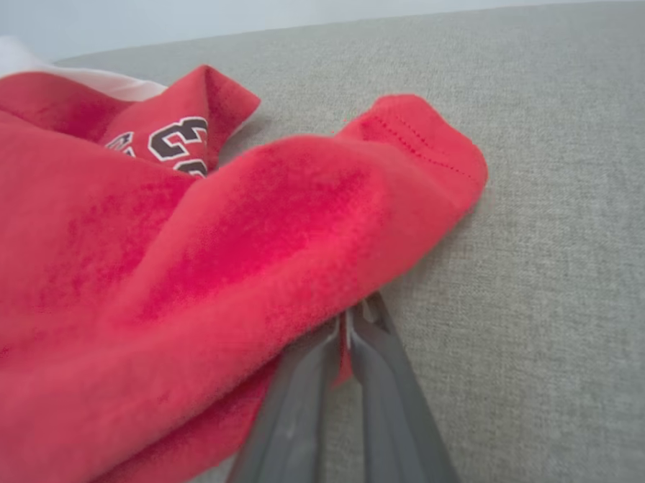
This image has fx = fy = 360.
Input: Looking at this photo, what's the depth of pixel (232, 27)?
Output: Approx. 51.0 centimetres
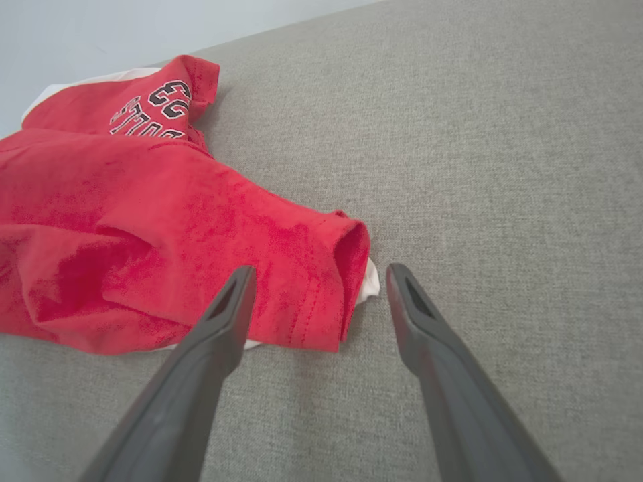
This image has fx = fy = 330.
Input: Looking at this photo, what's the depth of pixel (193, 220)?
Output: Approx. 16.0 centimetres
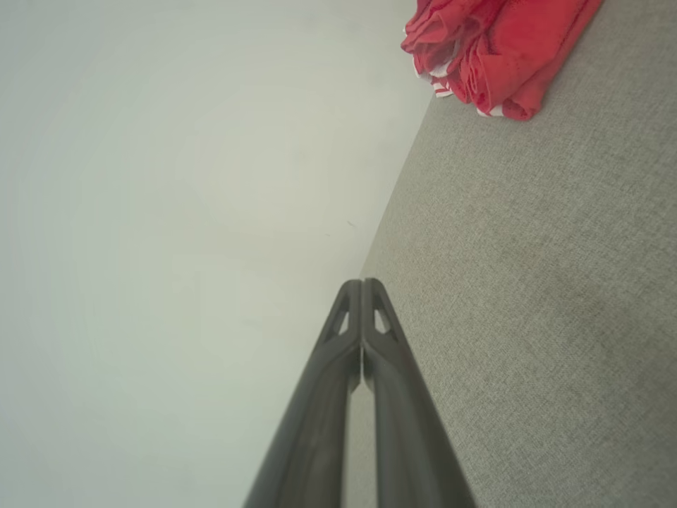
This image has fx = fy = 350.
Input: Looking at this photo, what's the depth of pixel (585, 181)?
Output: Approx. 17.0 centimetres
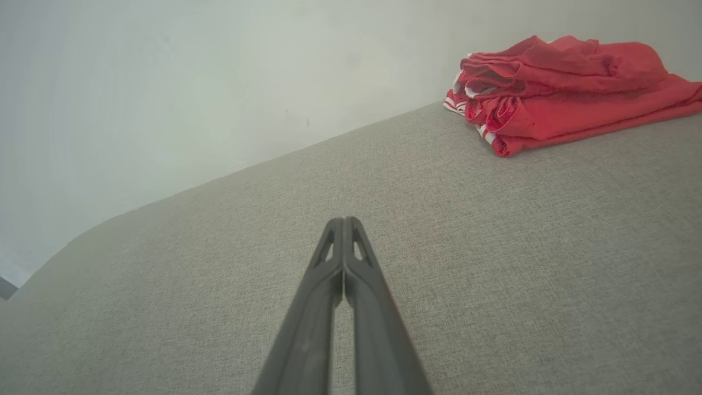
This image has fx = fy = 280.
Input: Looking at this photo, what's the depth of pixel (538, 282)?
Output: Approx. 16.1 centimetres
